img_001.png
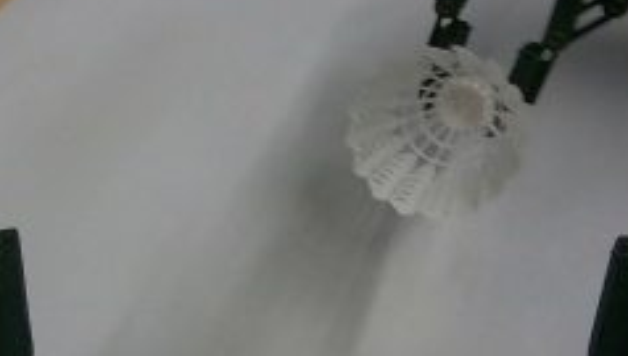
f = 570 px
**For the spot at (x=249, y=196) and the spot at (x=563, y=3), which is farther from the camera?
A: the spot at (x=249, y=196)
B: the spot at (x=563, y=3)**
A

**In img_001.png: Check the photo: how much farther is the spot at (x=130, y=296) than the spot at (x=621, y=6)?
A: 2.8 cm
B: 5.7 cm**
B

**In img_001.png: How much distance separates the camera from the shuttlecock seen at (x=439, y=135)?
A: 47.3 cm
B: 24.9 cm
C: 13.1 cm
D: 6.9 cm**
B

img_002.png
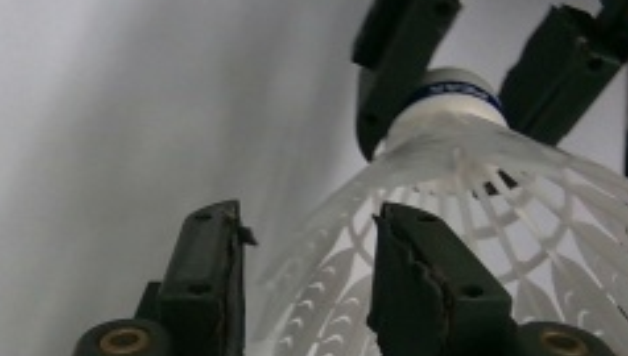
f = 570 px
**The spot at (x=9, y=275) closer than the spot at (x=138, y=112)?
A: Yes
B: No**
A

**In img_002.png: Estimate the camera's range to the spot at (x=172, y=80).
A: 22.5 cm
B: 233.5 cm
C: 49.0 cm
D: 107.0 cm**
A

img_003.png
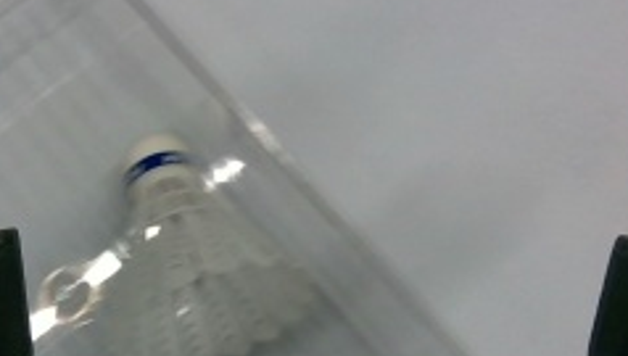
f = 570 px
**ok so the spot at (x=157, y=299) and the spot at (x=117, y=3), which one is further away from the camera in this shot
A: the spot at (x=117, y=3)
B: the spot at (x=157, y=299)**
A

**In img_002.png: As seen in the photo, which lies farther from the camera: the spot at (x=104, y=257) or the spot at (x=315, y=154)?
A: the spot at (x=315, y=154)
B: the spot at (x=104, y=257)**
A

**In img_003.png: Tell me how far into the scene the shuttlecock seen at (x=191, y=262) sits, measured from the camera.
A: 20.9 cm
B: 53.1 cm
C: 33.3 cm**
A

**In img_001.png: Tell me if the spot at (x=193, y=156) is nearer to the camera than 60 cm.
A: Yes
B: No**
A

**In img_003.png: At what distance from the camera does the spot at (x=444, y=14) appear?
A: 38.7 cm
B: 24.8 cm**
B

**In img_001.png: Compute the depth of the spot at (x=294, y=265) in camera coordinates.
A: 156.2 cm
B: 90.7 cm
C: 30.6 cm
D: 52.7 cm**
C

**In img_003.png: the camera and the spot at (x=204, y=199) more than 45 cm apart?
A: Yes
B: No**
B

